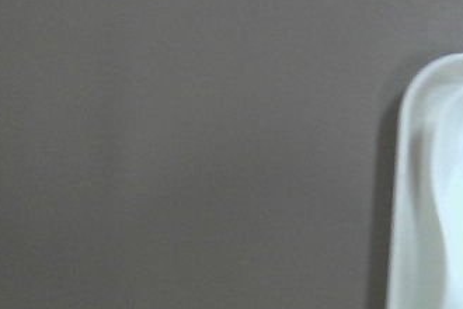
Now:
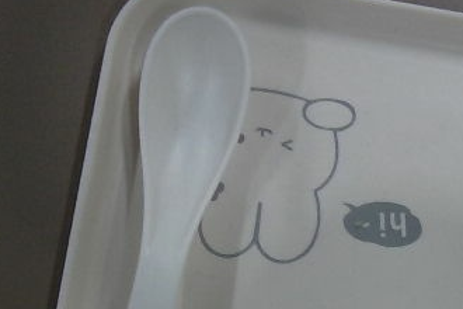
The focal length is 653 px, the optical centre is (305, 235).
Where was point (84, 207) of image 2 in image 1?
[397, 233]
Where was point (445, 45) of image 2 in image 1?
out of view
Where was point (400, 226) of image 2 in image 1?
out of view
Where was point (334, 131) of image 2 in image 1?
out of view
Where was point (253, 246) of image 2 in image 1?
out of view
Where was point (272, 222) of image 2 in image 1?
out of view
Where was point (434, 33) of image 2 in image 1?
out of view
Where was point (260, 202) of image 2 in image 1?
out of view
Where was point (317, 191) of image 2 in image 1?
out of view
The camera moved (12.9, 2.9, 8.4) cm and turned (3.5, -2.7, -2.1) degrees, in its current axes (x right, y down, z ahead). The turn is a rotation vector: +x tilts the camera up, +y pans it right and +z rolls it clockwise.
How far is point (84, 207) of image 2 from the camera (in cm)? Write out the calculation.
Match in image 1: (397, 233)
Lens distortion: small
Without the rotation = (397, 233) rotated by (-3.5, 2.7, 2.1) degrees = (428, 277)
Disparity in x = 428 - 84 = 344 px
Pixels from centre = 428 - 305 = 123 px
Depth = (focal length * move right - pixels from centre * move ahead) / disparity = (653 * 12.9 - 123 * 8.4) / 344 = (8423.7 - 1033.2) / 344 = 7390.5 / 344 = 21.5 cm
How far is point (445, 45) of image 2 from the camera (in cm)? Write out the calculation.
Match in image 1: out of view, so can't triangulate
Depth ≈ 24.9 cm
